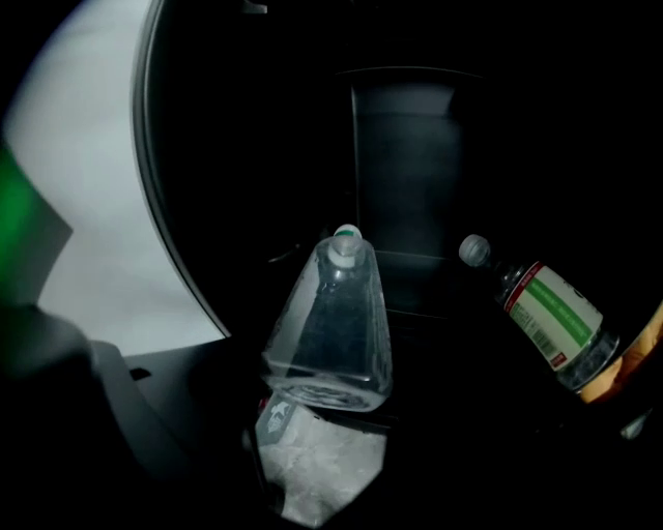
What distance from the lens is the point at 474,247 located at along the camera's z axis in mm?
165

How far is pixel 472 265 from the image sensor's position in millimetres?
167

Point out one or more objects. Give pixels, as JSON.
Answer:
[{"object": "red label", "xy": [547, 319]}, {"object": "clear bottle", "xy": [333, 331]}]
